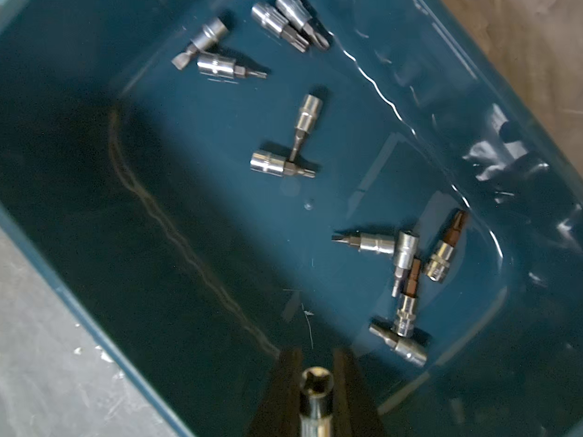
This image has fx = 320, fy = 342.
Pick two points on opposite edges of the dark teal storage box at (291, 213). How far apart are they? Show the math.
Physical span ≈ 17.0 cm
Opposite edges: (116, 358), (483, 56)
Apparent span = sqrt((483 - 116)^2 + (358 - 56)^2) = 475 px
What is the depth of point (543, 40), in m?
0.17
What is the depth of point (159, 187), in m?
0.18
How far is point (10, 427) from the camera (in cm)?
19.0
